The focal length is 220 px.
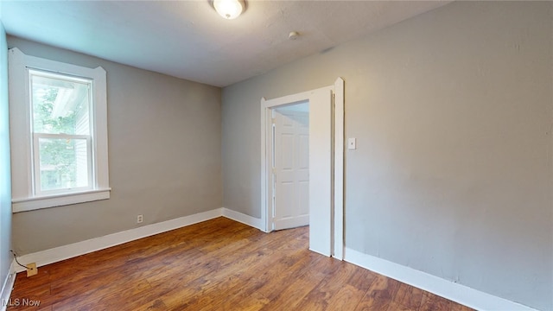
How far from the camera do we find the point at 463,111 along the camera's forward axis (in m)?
1.80

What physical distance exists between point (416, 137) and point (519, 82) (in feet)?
2.41

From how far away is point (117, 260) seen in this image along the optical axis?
100 inches

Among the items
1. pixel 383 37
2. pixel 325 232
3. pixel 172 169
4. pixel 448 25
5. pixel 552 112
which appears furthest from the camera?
pixel 172 169

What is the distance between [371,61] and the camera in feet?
7.52

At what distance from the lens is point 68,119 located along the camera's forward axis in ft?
8.71

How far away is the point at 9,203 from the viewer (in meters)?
2.12

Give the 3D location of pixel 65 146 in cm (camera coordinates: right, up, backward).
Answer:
(-254, 11, -264)

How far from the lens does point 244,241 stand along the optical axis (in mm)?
3080

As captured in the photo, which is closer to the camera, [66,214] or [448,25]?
[448,25]

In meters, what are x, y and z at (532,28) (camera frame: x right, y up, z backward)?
(1.79, 0.89, -1.54)

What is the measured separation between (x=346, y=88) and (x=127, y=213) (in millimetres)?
3341

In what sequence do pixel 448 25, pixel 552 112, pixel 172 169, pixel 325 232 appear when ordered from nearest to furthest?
pixel 552 112, pixel 448 25, pixel 325 232, pixel 172 169

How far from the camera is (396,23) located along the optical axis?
212cm

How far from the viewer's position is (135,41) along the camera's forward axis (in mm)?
2369

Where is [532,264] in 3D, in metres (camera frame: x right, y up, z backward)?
(1.83, -0.78, -1.57)

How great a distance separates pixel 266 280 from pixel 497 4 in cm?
300

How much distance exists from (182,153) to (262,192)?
1487 mm

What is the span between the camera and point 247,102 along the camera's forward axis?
3697mm

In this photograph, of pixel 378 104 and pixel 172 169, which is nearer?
pixel 378 104

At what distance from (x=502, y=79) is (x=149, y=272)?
3.58 metres

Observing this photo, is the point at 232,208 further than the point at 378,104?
Yes

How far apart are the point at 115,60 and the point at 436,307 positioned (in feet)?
14.2
